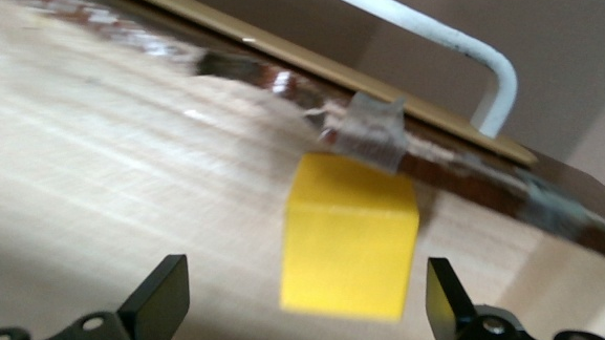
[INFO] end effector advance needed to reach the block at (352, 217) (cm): 0.5
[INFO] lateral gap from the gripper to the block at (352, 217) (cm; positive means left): -1.7
